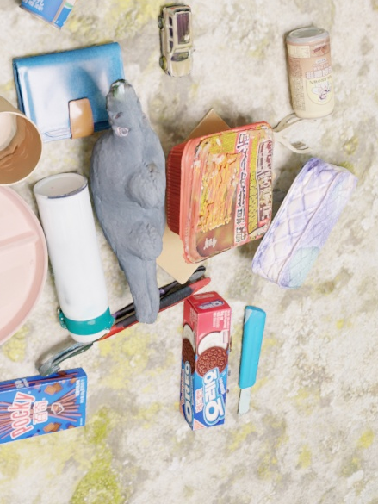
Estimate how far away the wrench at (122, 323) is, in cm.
110.1
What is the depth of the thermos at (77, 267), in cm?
101.7
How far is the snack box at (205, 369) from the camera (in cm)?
117.9
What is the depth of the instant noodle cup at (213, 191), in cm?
102.5
